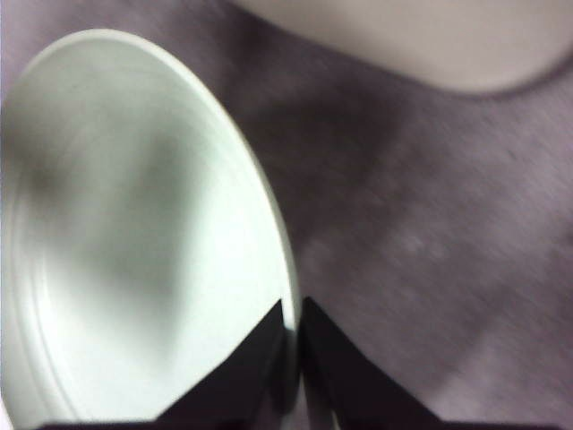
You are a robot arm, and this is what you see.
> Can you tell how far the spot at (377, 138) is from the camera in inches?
8.6 inches
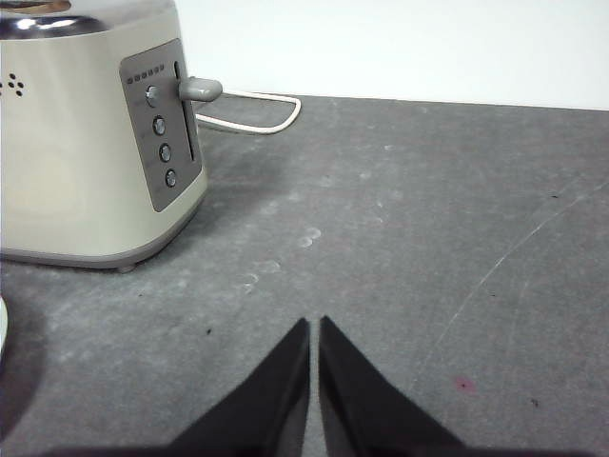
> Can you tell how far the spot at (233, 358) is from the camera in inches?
10.4 inches
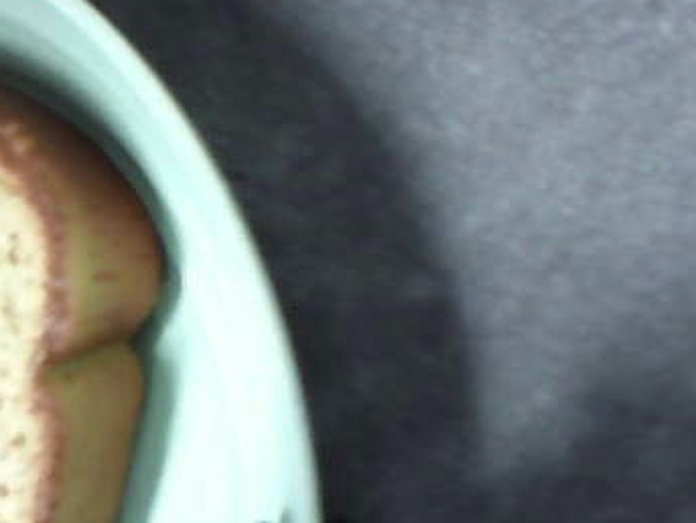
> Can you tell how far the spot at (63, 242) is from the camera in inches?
4.9 inches
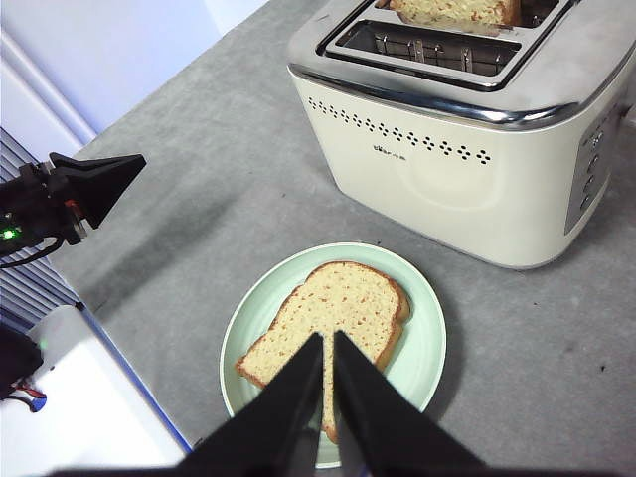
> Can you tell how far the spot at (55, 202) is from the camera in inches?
16.2 inches
